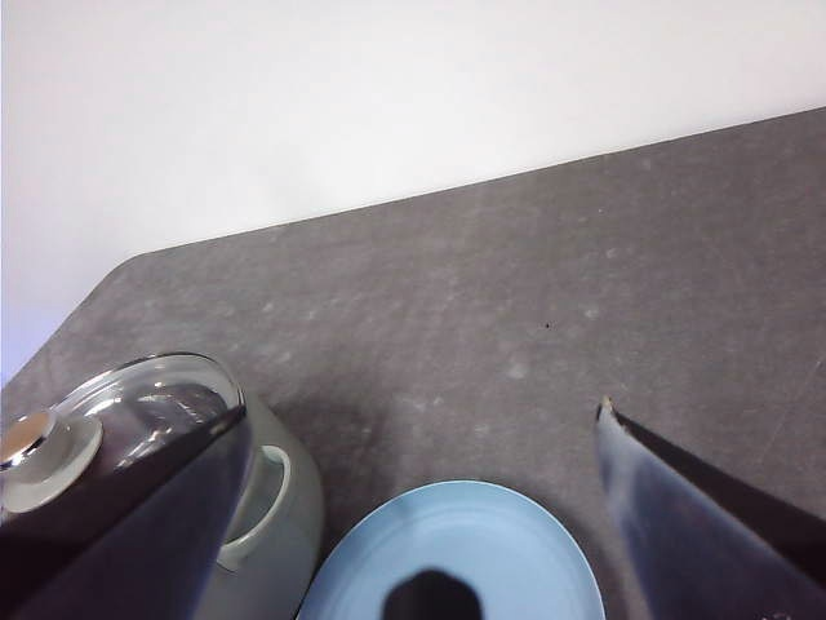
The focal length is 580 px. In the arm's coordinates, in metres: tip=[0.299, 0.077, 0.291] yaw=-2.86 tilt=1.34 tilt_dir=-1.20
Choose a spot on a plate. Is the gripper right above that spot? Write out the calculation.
Plate: pixel (491, 544)
Going straight down, the gripper lands: below the image
Gap right in the image ≈ -0.039 m
Gap up in the image ≈ 0.139 m
Image right, in the arm's axes = (cos(yaw), sin(yaw)) = (cos(-2.86), sin(-2.86)) = (-0.961, -0.278)
Image up, in the arm's axes = (-sin(yaw), cos(yaw)) = (0.278, -0.961)
Move = gap right × image right + gap up × image up = -0.039 × (-0.961, -0.278) + 0.139 × (0.278, -0.961) = (0.076, -0.123) m
New position = tip + move = (0.299, 0.077) + (0.076, -0.123) = (0.375, -0.046) m
Length of the move = √(0.076² + (-0.123)²) = 0.145 m
Lined up (within 0.02 m)? 0.145 ≥ 0.02, so no
